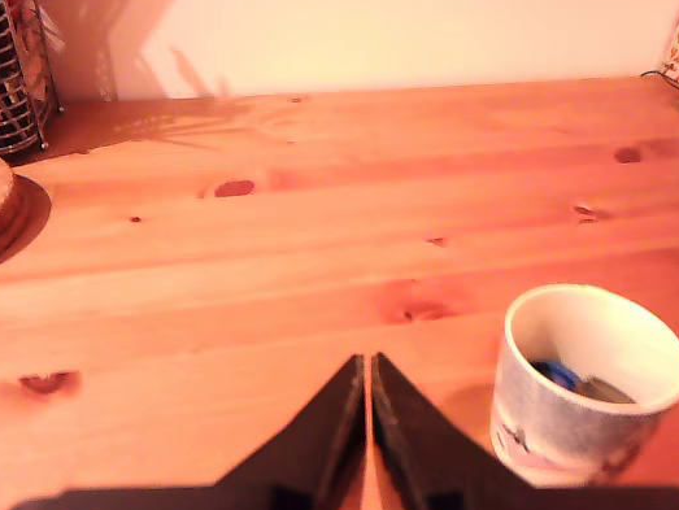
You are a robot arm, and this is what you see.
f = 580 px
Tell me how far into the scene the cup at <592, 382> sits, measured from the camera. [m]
The cup at <592, 382> sits about 0.329 m away.
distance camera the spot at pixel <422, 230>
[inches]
Roughly 19.7 in from the viewpoint.
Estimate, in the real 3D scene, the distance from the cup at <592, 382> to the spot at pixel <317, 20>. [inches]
About 20.6 in.
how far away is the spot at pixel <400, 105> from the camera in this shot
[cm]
Maybe 71.4 cm.
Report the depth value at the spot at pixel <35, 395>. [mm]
Roughly 349 mm from the viewpoint.
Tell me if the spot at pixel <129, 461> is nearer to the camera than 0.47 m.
yes
